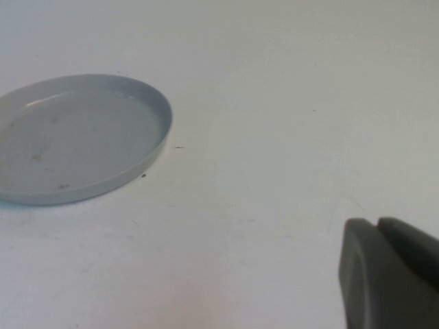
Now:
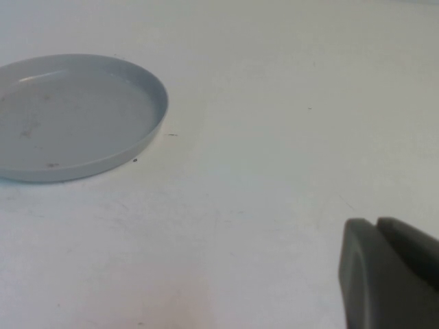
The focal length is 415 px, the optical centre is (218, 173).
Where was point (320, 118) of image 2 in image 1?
[325, 119]
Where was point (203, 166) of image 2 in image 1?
[210, 176]
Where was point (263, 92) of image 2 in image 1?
[266, 97]
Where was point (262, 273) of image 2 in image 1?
[275, 280]
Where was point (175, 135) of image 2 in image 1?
[181, 147]
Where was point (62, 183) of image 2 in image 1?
[74, 203]
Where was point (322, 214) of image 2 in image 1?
[332, 216]
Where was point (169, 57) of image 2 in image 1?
[171, 69]
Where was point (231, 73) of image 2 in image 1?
[233, 81]
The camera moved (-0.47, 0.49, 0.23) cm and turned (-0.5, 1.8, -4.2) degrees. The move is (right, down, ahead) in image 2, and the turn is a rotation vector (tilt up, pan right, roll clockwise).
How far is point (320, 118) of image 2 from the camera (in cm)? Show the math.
Match in image 1: (325, 119)
Lens distortion: small
Without the rotation = (325, 119) rotated by (0.5, -1.8, 4.2) degrees = (315, 123)
Disparity in x = 315 − 320 = -5 px, too small to triangulate
Depth by eye ≈ 39.9 cm
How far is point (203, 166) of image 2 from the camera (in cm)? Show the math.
Match in image 1: (210, 176)
Lens distortion: small
Without the rotation = (210, 176) rotated by (0.5, -1.8, 4.2) degrees = (197, 171)
Disparity in x = 197 − 203 = -6 px, too small to triangulate
Depth by eye ≈ 34.0 cm
